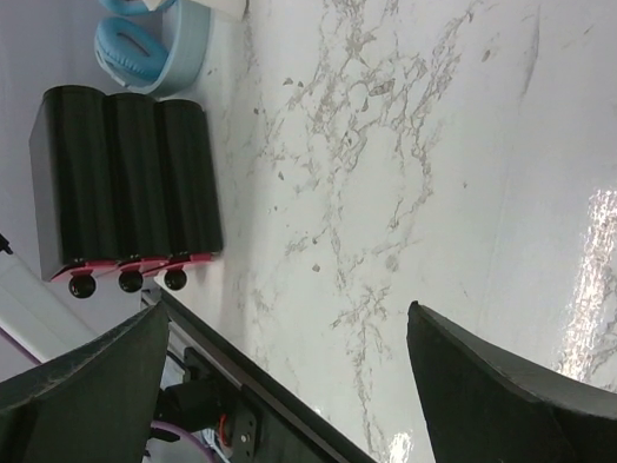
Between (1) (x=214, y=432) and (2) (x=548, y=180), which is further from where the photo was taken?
(1) (x=214, y=432)

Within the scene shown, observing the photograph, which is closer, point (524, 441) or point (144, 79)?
point (524, 441)

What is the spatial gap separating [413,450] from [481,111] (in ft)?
0.818

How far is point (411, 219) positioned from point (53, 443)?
0.296 metres

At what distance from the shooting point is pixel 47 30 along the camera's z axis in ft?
2.147

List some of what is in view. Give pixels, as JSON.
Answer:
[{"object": "pale blue padded ring", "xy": [148, 41]}]

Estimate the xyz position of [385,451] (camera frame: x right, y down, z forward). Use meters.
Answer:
(0.063, 0.180, 0.369)

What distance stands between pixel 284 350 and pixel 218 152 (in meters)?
0.257

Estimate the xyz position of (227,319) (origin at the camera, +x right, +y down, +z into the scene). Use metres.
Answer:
(-0.101, 0.111, 0.571)

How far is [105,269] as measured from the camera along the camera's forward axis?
1.594 ft

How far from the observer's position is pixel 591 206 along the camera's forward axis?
24.8 cm

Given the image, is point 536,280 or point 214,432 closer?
point 536,280

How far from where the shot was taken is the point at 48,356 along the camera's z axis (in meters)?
0.432

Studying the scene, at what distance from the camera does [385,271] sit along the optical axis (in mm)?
363

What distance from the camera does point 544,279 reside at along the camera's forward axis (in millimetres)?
267

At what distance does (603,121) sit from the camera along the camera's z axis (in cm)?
24.3

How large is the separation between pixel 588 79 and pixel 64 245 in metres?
0.462

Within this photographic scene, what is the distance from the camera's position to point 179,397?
543 mm
